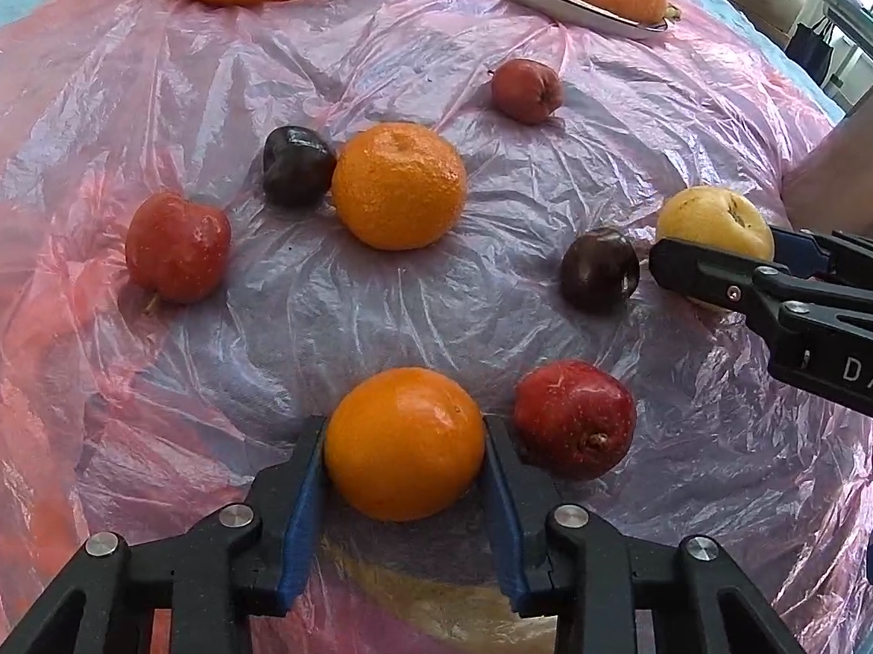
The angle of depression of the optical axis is 63 degrees.
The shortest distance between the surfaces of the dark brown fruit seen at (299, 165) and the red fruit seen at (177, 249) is 2.4 cm.
